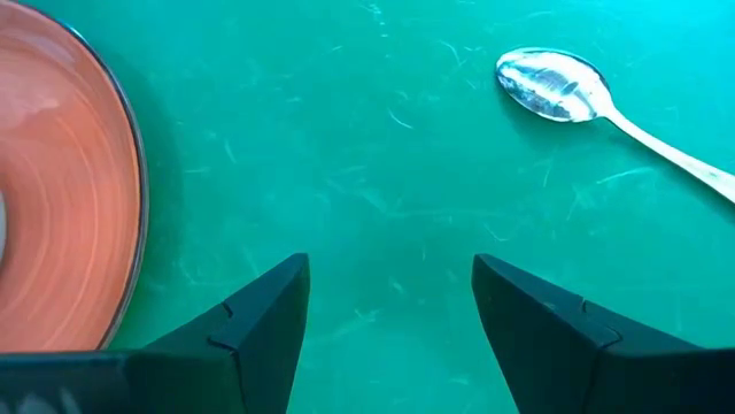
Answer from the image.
**Question:** Compute the displacement from the fingertips to the silver spoon at x=551, y=84 in the end-effector frame.
Options: 93 mm to the left; 47 mm down; 123 mm forward | 93 mm to the right; 47 mm up; 123 mm forward | 93 mm to the right; 47 mm down; 123 mm forward | 93 mm to the left; 47 mm up; 123 mm forward
**Answer:** 93 mm to the right; 47 mm up; 123 mm forward

